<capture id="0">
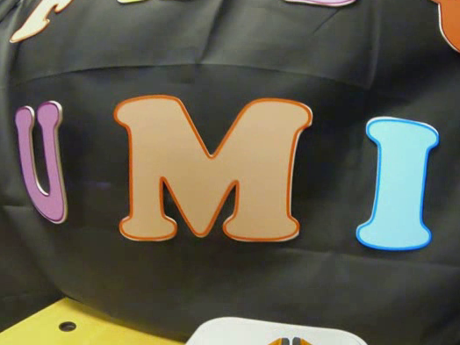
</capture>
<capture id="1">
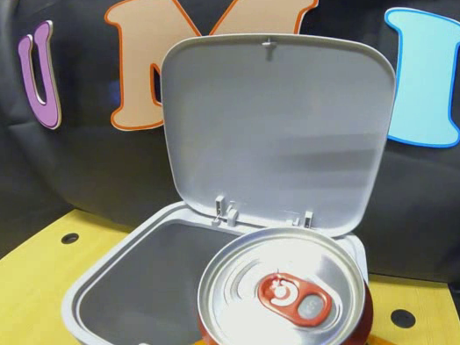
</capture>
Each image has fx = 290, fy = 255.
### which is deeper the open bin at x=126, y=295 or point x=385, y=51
The more distant is point x=385, y=51.

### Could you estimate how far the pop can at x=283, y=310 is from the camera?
8.2 cm.

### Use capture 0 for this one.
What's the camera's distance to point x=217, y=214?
51.6 cm, roughly.

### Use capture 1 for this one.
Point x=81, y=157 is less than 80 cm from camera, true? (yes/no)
yes

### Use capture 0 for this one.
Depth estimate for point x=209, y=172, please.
That's 50.2 cm.

